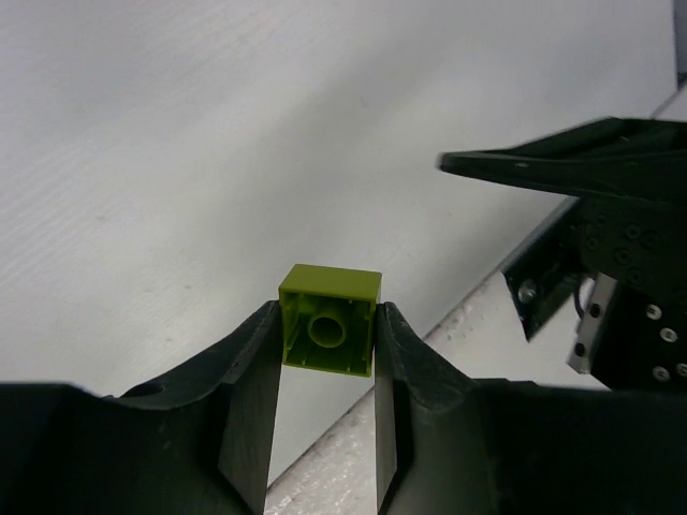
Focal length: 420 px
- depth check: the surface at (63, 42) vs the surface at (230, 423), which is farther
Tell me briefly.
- My answer is the surface at (63, 42).
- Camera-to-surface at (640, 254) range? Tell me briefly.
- 156 millimeters or so.
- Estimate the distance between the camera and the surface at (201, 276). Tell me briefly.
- Somewhere near 283 millimeters.
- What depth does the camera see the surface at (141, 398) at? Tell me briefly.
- 66 millimeters, roughly.
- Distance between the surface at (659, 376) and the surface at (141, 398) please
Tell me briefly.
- Best guess: 189 millimeters.
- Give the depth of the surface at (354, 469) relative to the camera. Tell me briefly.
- Estimated at 416 millimeters.
